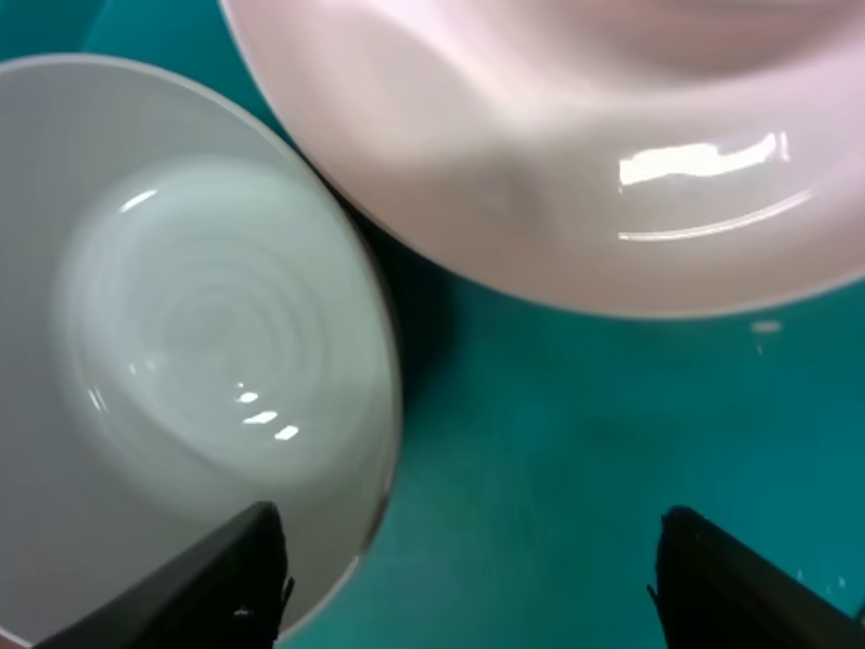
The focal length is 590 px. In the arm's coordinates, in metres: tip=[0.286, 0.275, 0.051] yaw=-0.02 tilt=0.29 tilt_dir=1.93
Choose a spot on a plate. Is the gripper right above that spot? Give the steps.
Plate: pixel (656, 159)
Where the gripper would land: (494, 421)
Gap right in the image: about 0.036 m
Gap up in the image: about 0.065 m
Image right, in the arm's axes = (cos(yaw), sin(yaw)) = (cos(-0.02), sin(-0.02)) = (1.000, -0.020)
Image up, in the arm's axes = (-sin(yaw), cos(yaw)) = (0.020, 1.000)
Move = gap right * image right + gap up * image up = 0.036 * (1.000, -0.020) + 0.065 * (0.020, 1.000) = (0.037, 0.064) m
New position = tip + move = (0.286, 0.275) + (0.037, 0.064) = (0.323, 0.339) m
Distance to move = sqrt(0.037^2 + 0.064^2) = 0.074 m
Lined up (within 0.02 m)? 0.074 >= 0.02, so no
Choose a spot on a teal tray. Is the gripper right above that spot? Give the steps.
Teal tray: pixel (801, 429)
Where the gripper would land: (494, 421)
Gap right in the image: about 0.075 m
Gap up in the image: about 0.001 m
Image right, in the arm's axes = (cos(yaw), sin(yaw)) = (cos(-0.02), sin(-0.02)) = (1.000, -0.020)
Image up, in the arm's axes = (-sin(yaw), cos(yaw)) = (0.020, 1.000)
Move = gap right * image right + gap up * image up = 0.075 * (1.000, -0.020) + 0.001 * (0.020, 1.000) = (0.075, -0.001) m
New position = tip + move = (0.286, 0.275) + (0.075, -0.001) = (0.361, 0.274) m
Distance to move = sqrt(0.075^2 + (-0.001)^2) = 0.075 m
Lined up (within 0.02 m)? 0.075 >= 0.02, so no
